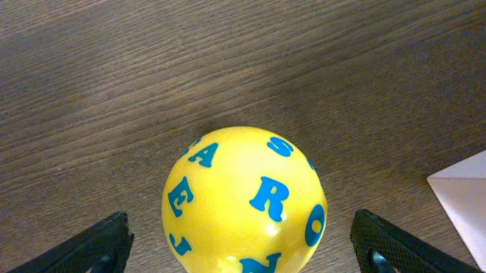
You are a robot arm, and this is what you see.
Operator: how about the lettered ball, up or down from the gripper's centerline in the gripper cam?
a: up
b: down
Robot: a: up
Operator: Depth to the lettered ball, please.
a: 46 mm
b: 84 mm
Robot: b: 84 mm
